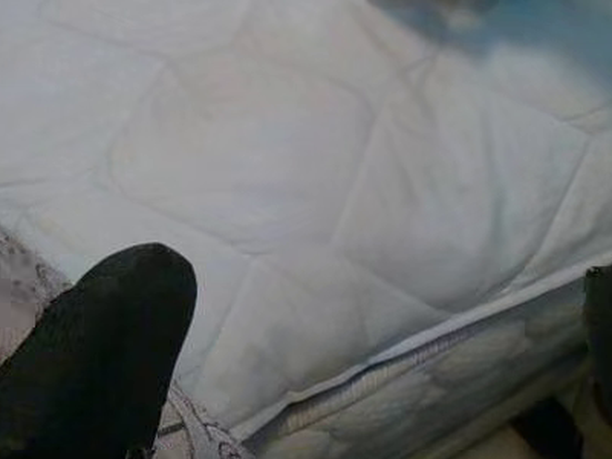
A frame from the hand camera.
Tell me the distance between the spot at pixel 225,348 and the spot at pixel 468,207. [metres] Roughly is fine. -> Approximately 0.14 m.
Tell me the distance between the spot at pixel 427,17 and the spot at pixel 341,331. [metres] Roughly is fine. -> Approximately 0.18 m.
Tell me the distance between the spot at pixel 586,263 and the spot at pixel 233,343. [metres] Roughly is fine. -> Approximately 0.20 m.
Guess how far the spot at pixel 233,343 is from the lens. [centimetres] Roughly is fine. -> Approximately 30 cm.
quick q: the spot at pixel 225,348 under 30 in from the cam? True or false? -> True.
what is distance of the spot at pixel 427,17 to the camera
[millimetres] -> Approximately 344 mm.
